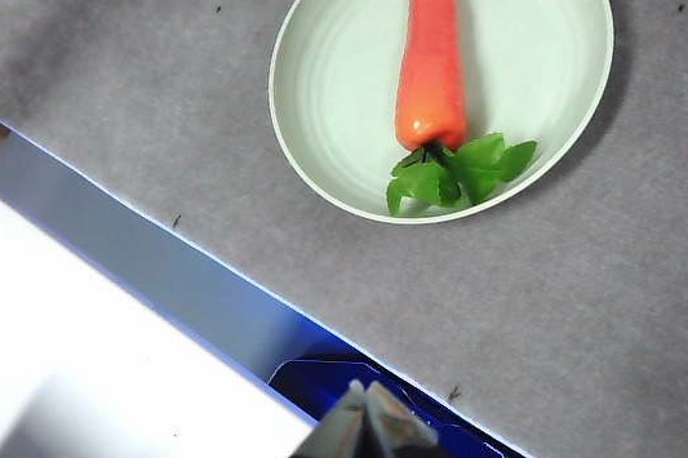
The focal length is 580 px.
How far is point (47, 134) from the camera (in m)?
0.439
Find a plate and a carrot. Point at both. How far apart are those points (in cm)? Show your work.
Plate: at (535, 39), depth ≈ 33.9 cm
Carrot: at (429, 94), depth ≈ 31.2 cm
Offset in the image plane ≈ 7.6 cm
Depth offset = 33.9 - 31.2 = 2.7 cm
Total distance = sqrt(offset in the image plane^2 + depth offset^2) = sqrt(7.6^2 + 2.7^2) = 8.1 cm
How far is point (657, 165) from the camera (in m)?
0.309
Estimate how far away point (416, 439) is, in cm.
10.4
